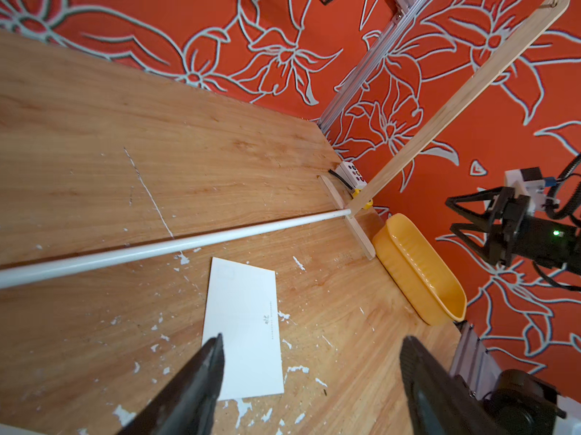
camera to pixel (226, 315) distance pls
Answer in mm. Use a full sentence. The z-distance from the camera to pixel (226, 315) is 297 mm.
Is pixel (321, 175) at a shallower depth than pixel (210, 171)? no
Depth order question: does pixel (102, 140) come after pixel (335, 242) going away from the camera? no
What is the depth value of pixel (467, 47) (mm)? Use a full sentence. The distance from the camera to pixel (467, 47) comes out to 566 mm.
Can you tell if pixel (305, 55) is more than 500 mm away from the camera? yes
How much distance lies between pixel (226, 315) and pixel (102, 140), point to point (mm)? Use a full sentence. In the real scene, pixel (226, 315) and pixel (102, 140) are separated by 268 mm, point to point.
